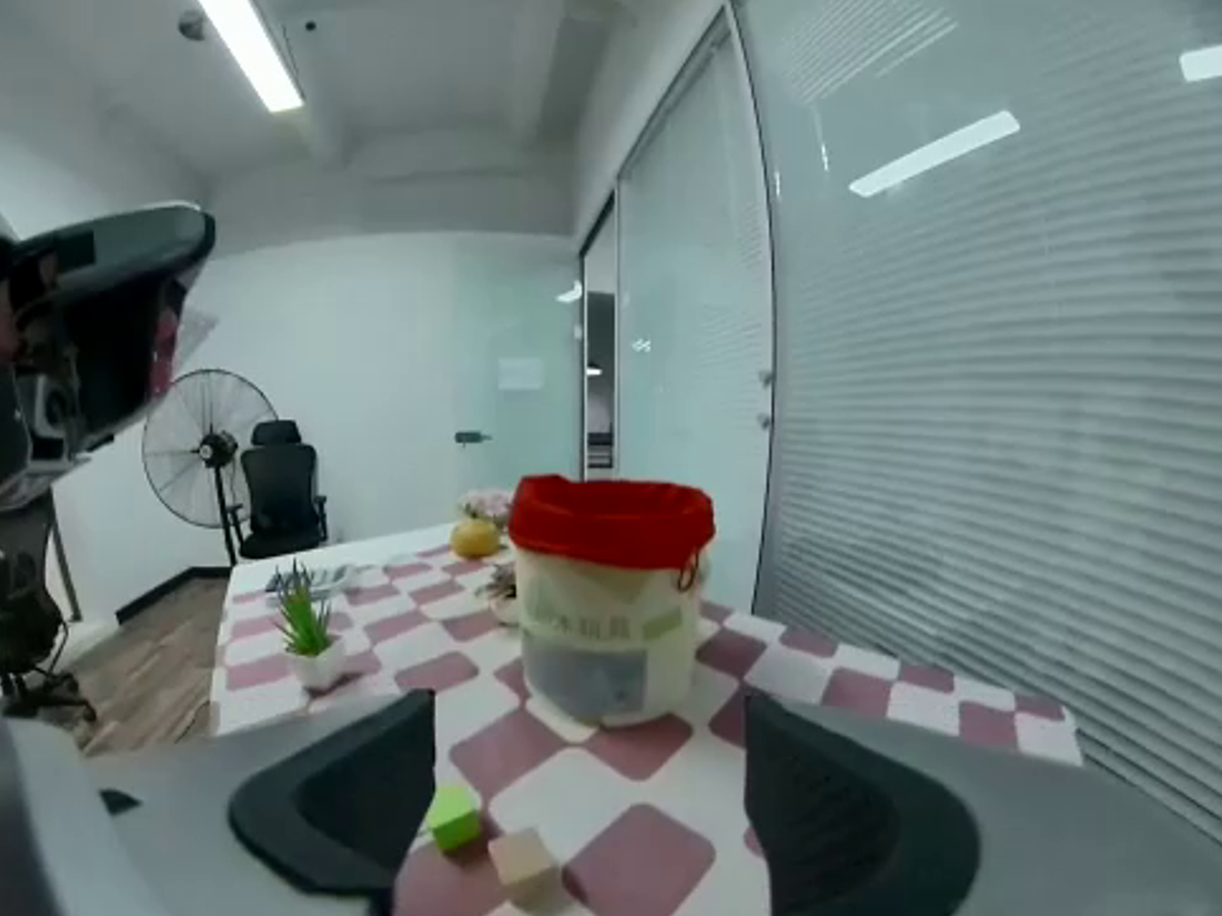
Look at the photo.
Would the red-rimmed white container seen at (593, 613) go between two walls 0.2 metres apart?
Yes.
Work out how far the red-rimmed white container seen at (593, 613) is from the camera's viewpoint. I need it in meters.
Approximately 0.274 metres.
